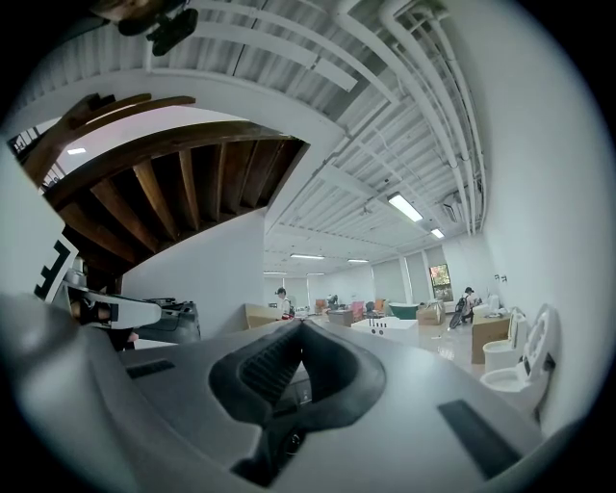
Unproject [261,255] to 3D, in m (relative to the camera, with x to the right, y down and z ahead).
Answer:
(-0.613, 0.075, 1.971)

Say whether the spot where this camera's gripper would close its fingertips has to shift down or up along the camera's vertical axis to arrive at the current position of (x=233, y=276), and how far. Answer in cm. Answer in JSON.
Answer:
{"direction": "down", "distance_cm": 27.5}

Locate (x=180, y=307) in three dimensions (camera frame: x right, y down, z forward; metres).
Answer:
(-0.608, 0.279, 0.549)

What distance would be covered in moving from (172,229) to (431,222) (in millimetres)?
5090

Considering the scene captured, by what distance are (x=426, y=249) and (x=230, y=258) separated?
19.482 ft

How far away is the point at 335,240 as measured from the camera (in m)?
3.875

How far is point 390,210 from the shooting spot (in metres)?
2.225

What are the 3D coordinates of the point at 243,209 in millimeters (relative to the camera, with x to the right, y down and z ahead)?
(-831, -554, 1841)

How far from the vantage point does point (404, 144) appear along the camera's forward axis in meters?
1.222

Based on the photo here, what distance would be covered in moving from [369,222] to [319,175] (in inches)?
81.43

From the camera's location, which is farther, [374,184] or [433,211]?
[433,211]

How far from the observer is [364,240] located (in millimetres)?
4105

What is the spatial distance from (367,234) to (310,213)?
1.935 meters

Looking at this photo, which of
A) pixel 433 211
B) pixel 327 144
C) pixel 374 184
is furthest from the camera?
pixel 433 211

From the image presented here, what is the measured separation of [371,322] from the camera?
3031 mm

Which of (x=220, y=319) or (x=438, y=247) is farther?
(x=438, y=247)

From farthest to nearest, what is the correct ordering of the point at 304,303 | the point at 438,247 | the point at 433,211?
the point at 304,303 → the point at 438,247 → the point at 433,211

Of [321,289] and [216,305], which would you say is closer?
[216,305]

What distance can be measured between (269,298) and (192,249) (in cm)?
467.3

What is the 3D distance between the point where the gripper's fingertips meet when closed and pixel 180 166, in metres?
1.096

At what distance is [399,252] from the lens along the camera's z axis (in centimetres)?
480.9

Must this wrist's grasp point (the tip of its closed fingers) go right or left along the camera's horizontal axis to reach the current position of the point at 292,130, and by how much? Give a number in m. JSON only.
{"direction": "left", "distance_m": 0.095}

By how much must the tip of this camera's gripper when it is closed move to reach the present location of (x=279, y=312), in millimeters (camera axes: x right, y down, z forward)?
(-321, 740, 1649)

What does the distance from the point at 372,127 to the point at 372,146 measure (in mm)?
559

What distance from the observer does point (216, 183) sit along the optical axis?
1.049 meters

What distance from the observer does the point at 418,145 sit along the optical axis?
3.921 feet

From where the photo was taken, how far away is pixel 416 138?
1.108 m
